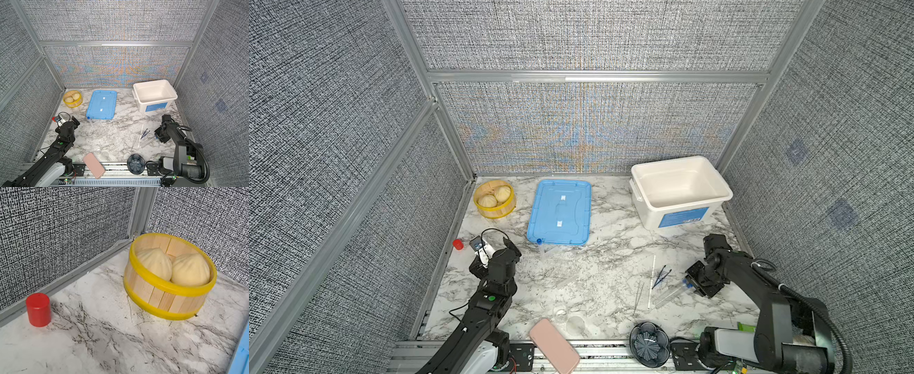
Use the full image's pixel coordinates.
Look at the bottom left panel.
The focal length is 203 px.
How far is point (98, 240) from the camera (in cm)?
50.0
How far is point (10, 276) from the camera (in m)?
0.337
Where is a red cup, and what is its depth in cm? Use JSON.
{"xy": [37, 310], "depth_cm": 26.6}
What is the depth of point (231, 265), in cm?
52.4
